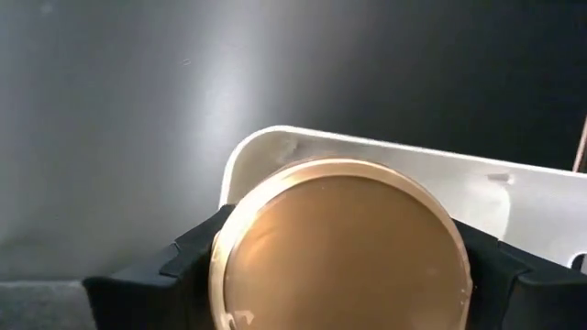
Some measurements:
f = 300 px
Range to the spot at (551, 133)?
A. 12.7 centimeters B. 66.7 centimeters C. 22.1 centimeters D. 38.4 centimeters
C. 22.1 centimeters
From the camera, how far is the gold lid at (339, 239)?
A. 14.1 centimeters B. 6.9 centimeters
B. 6.9 centimeters
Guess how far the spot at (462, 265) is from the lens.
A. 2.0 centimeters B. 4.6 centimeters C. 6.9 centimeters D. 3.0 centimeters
C. 6.9 centimeters
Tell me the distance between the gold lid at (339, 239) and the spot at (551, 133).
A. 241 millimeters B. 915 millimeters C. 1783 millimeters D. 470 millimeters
A. 241 millimeters
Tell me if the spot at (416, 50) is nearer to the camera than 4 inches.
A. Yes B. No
B. No
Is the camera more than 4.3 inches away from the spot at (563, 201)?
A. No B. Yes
B. Yes
